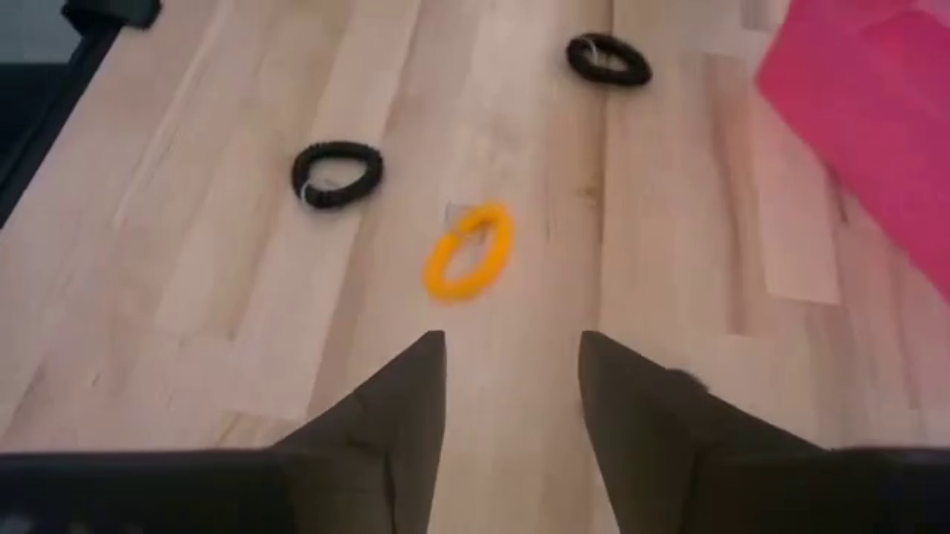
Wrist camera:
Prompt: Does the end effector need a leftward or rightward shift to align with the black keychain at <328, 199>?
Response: Left, as far as I can tell.

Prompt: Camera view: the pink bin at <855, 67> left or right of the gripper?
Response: Pretty sure it's right.

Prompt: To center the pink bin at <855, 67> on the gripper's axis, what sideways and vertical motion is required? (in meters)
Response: It's 0.199 m to the right and 0.068 m up in the gripper's frame.

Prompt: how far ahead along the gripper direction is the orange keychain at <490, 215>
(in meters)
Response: The orange keychain at <490, 215>: 0.175 m.

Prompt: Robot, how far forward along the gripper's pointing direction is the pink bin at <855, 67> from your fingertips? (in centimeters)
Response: Around 18.6 cm to go.

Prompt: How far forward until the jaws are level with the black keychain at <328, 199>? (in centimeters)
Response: 17.4 cm from the fingertips.

